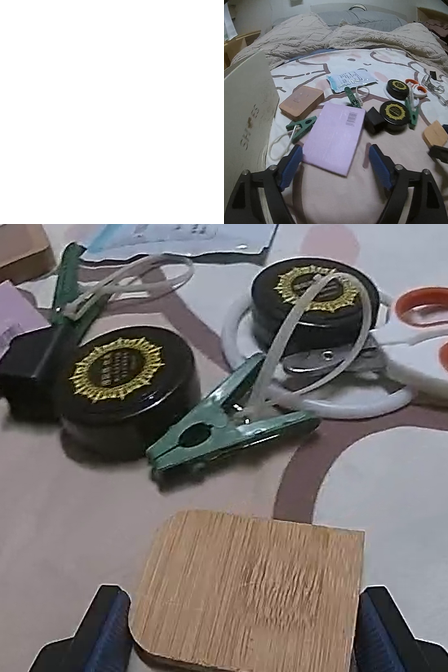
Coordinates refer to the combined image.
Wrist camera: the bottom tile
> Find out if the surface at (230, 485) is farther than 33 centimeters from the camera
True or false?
False.
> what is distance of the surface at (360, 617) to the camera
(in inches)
4.3 inches.
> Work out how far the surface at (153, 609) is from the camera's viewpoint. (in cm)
11.6 centimeters.
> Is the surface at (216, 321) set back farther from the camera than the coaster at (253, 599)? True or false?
True.
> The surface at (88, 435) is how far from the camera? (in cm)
15.0 centimeters.
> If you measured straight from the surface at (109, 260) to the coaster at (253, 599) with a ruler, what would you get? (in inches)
7.4 inches.
